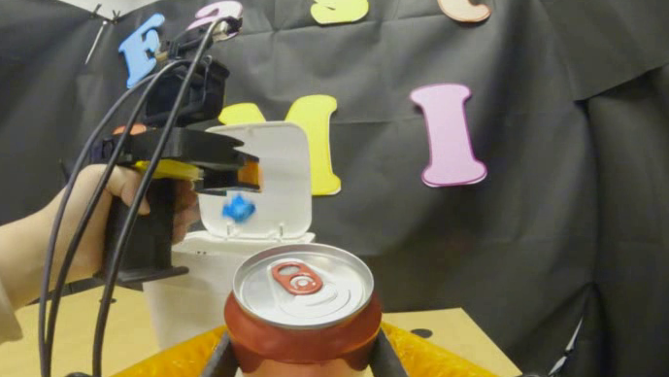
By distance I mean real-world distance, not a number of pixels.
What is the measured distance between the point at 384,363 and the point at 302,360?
0.035 metres

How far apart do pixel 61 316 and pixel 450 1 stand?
153.5 cm

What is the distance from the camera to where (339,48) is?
0.846m

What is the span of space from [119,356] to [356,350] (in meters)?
0.617

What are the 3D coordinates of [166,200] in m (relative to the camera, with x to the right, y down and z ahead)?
(-0.131, 0.011, 0.217)

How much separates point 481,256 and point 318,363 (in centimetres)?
75.4

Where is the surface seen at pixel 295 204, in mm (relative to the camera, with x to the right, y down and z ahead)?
(-60, 28, 478)

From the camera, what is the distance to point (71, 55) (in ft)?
2.664

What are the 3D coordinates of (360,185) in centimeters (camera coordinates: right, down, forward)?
(6.8, -1.0, 80.1)

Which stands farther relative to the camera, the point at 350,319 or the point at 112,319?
the point at 112,319

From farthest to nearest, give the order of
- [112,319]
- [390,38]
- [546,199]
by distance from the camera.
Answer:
[390,38] > [546,199] > [112,319]

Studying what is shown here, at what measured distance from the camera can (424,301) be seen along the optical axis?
2.507 ft

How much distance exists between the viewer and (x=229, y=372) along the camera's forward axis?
4.15 inches

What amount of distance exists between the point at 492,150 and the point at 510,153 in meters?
0.053

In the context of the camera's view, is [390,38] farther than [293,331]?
Yes

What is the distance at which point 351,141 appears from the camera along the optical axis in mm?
817

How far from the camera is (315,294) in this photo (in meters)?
0.112

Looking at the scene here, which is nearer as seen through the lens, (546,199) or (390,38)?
(546,199)

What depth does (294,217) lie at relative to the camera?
1.575 ft

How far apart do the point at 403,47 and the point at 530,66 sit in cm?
39.0

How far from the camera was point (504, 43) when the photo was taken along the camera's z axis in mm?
711

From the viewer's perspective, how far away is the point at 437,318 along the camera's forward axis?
702 millimetres

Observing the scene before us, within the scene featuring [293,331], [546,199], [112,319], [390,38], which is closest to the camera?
[293,331]
